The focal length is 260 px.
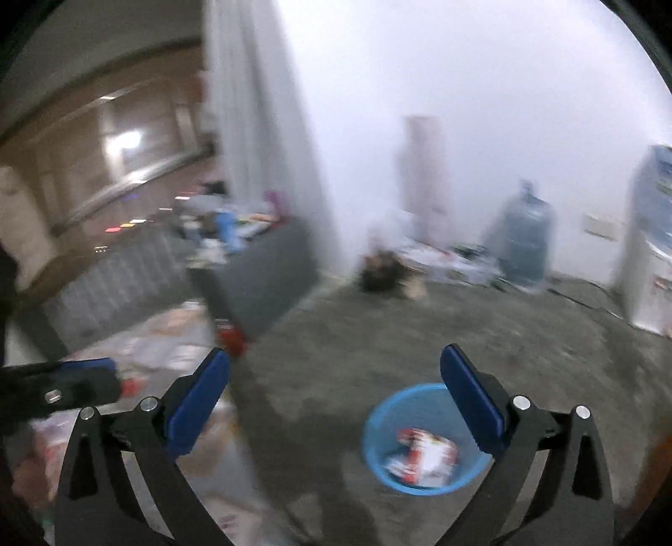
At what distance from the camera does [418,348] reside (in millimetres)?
892

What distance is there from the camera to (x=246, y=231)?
114.0cm

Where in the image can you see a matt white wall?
(482,75)

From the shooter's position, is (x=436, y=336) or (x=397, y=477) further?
(x=436, y=336)

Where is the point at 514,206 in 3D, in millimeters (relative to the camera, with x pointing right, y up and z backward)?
(808, 317, -913)

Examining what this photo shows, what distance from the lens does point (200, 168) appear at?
2.058 metres

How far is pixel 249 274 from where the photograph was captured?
3.548 ft

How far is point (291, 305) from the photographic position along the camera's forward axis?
4.330 ft

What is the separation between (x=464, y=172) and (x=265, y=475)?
1550 mm

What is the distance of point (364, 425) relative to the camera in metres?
0.676

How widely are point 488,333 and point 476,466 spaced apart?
627 millimetres

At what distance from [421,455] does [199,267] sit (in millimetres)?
1036

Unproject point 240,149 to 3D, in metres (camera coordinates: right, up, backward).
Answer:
(-0.513, 0.710, -1.235)

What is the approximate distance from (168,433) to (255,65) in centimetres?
165.9

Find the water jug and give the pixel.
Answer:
[523, 239]

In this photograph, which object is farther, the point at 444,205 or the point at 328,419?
the point at 444,205

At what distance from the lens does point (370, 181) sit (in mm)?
1372

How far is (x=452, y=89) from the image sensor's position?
0.940 metres

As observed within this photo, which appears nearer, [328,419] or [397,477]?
[397,477]
